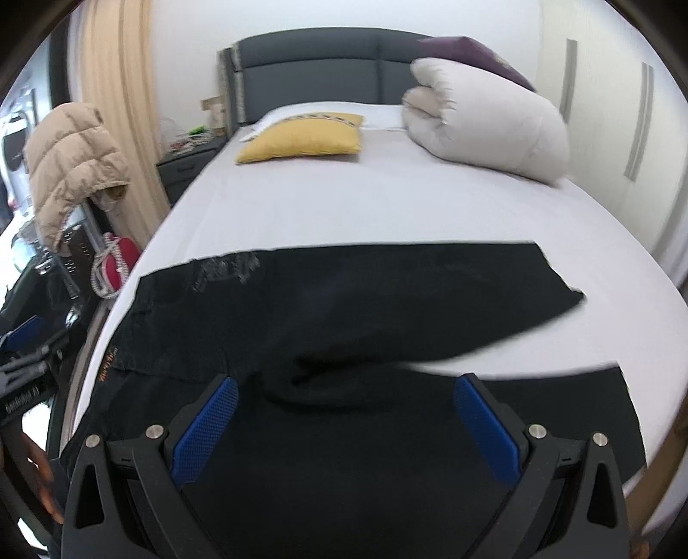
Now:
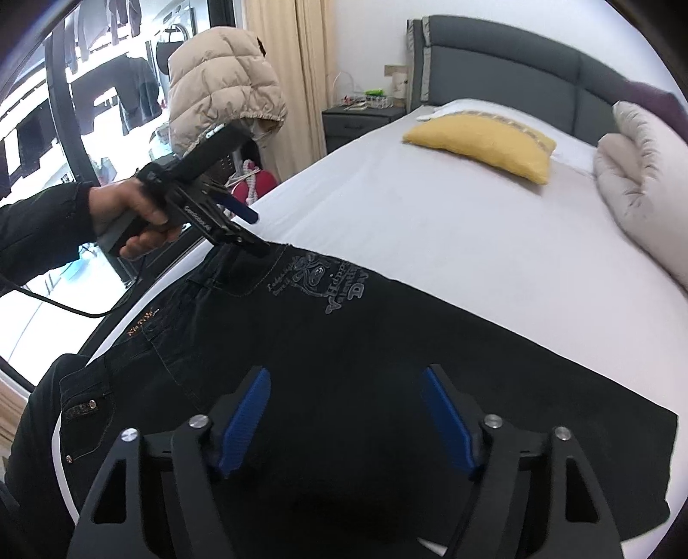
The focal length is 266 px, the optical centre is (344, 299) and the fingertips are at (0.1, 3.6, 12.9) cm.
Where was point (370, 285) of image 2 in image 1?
[261, 257]
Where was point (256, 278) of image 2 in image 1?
[183, 287]
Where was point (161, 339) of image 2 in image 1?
[133, 361]
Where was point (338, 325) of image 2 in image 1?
[254, 286]
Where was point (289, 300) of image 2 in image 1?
[214, 288]
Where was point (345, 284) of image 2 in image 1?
[244, 264]
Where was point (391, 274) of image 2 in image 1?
[271, 247]
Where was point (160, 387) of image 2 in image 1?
[152, 391]
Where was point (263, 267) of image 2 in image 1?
[184, 278]
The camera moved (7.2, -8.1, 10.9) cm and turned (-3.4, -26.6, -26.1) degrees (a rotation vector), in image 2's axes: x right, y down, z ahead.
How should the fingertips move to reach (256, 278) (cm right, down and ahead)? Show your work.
In image 1: (183, 287)
Lens distortion: too large to triangulate
Depth by eye: about 30.2 cm
Right of the camera: about -10.4 cm
Down from the camera: about -2.5 cm
Offset = (right, down, depth) - fingertips = (-10.4, -2.5, 30.2) - (0.1, 3.6, 12.9) = (-10.5, -6.1, 17.3) cm
Would the fingertips close on that exact spot? no
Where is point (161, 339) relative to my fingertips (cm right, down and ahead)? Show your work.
In image 1: (133, 361)
Lens distortion: too large to triangulate
Depth by eye: about 24.8 cm
Right of the camera: about -20.9 cm
Down from the camera: about 4.6 cm
Offset = (right, down, depth) - fingertips = (-20.9, 4.6, 24.8) - (0.1, 3.6, 12.9) = (-21.0, 1.0, 11.9) cm
Would the fingertips close on that exact spot? no
